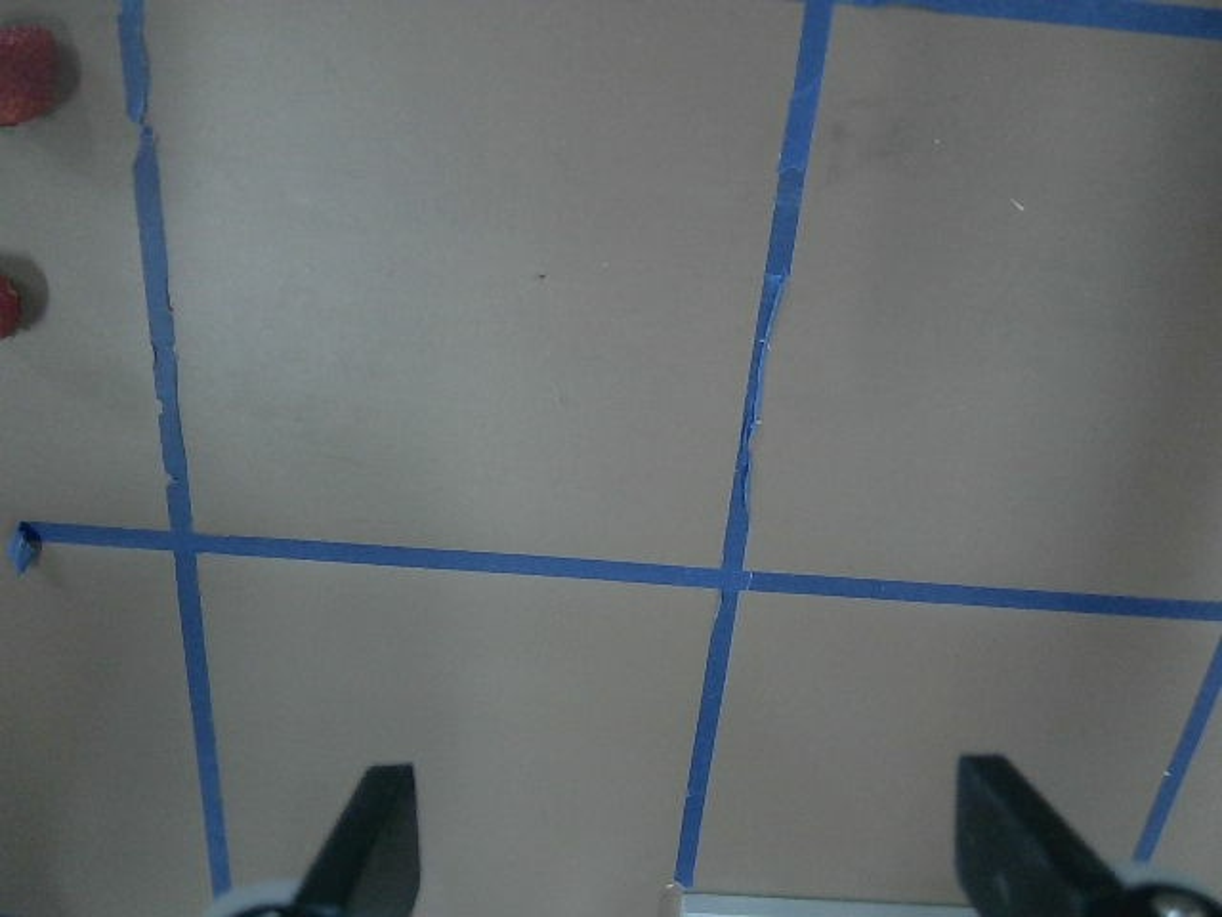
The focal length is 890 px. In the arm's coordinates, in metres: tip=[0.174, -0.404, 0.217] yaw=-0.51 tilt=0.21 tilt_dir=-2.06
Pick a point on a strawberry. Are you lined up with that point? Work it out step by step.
Strawberry: at (27, 46)
Where the gripper would land: (642, 434)
Error right in the picture ≈ -0.210 m
Error up in the picture ≈ 0.153 m
Picture right, in the arm's axes = (cos(yaw), sin(yaw)) = (cos(-0.51), sin(-0.51)) = (0.873, -0.488)
Picture up, in the arm's axes = (-sin(yaw), cos(yaw)) = (0.488, 0.873)
Move = error right * picture right + error up * picture up = -0.210 * (0.873, -0.488) + 0.153 * (0.488, 0.873) = (-0.109, 0.236) m
Goal = tip + move = (0.174, -0.404) + (-0.109, 0.236) = (0.065, -0.168) m
Length of the move = sqrt((-0.109)^2 + 0.236^2) = 0.260 m
Lined up (within 0.02 m)? 0.260 >= 0.02, so no
